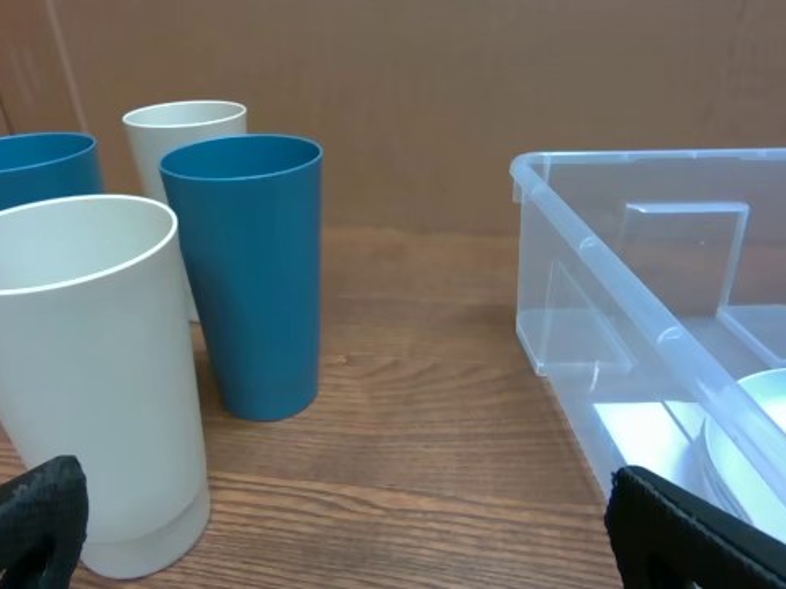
If this photo were cut into a left photo and a right photo, which one, right or left, would the blue cup @ (243, 179) mostly fit into?
=> left
Listing them left to right as the camera sees them, which should I name first, the blue cup @ (243, 179) or the white cup @ (67, 254)?
=> the white cup
Which way should the container @ (698, 267) slide to reach the farther side edge of the photo, right or left?
=> left
Laying a cloth over one half of the frame, left or right, which half leaves the white cup @ (67, 254) covered?
=> left
